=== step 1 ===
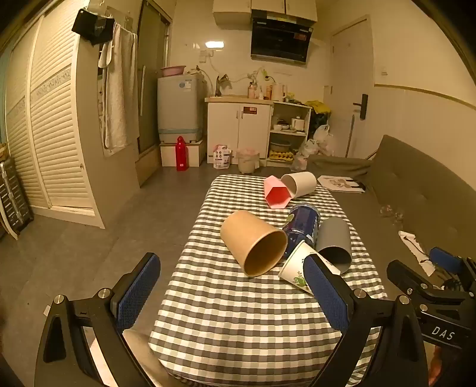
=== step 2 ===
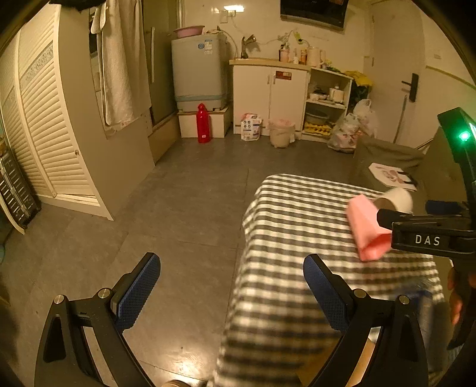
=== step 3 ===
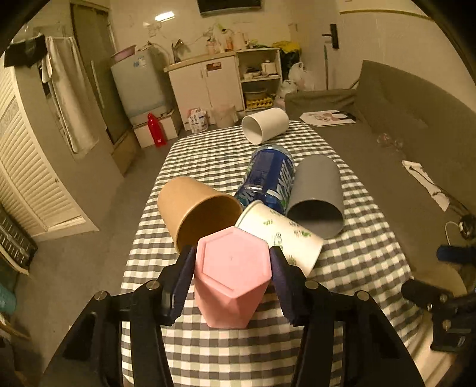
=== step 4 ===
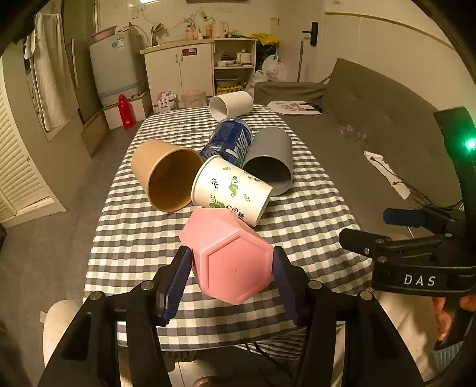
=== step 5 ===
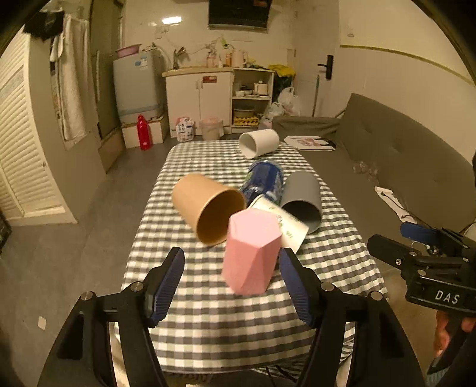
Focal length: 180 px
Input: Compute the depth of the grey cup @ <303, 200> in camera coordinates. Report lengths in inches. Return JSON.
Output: {"answer_in": 9.7}
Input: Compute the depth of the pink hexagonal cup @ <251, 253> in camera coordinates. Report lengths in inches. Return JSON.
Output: {"answer_in": 6.3}
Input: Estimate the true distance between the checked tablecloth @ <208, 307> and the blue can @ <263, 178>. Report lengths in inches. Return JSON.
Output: {"answer_in": 8.1}
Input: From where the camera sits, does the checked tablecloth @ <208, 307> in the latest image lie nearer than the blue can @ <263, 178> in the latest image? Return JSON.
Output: {"answer": true}
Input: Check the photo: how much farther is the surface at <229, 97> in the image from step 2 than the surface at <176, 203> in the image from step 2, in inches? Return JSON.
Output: {"answer_in": 24.6}
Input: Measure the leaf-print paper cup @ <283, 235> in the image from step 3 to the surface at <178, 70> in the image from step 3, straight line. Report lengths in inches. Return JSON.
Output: {"answer_in": 78.4}
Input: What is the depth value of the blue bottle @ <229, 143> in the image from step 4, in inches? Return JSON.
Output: {"answer_in": 9.8}
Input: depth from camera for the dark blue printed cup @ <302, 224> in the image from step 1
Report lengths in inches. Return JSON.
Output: {"answer_in": 12.0}
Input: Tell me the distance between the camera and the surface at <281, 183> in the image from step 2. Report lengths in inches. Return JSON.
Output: {"answer_in": 13.9}
